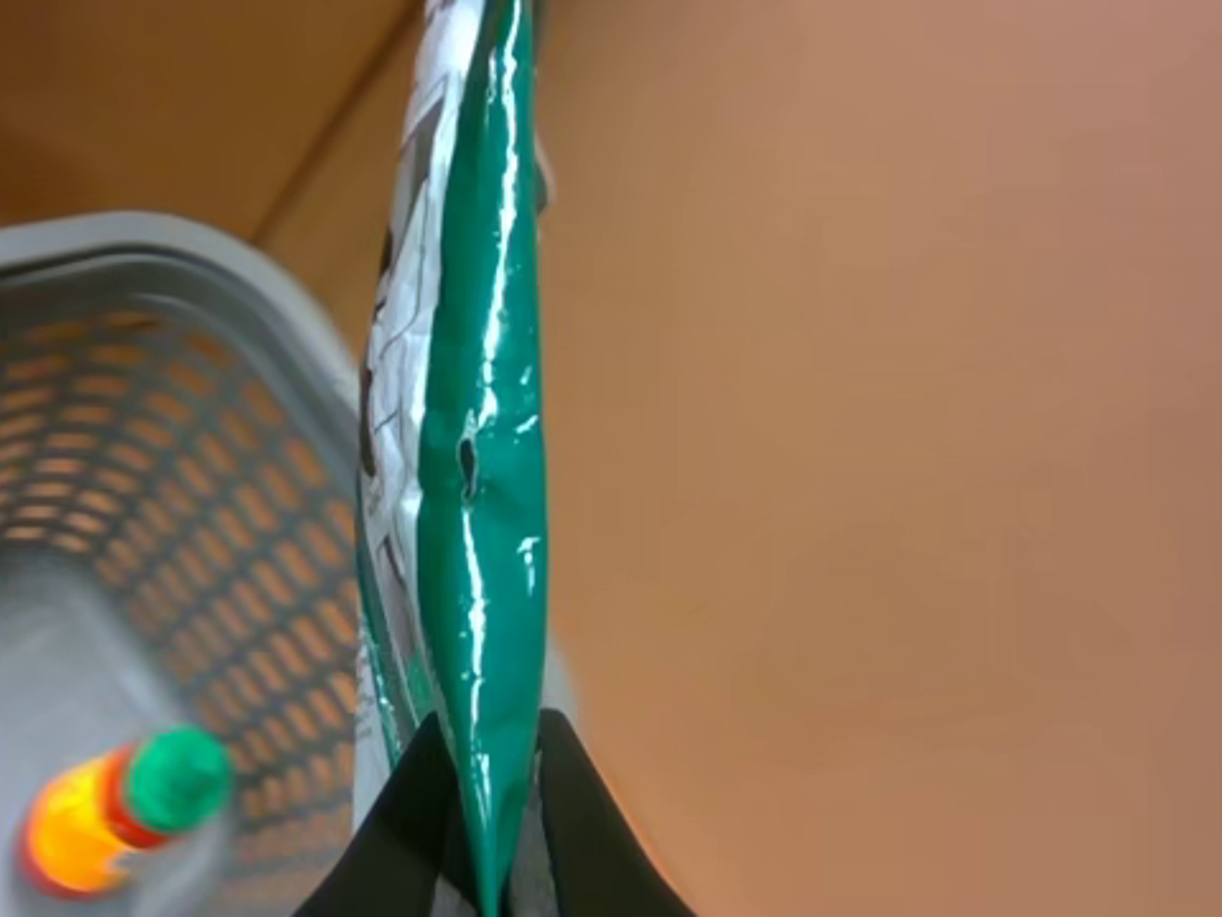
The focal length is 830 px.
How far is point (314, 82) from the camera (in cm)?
55.9
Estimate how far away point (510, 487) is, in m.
0.080
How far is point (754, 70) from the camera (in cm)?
51.9
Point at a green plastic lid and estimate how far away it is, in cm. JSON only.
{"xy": [176, 785], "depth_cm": 32.4}
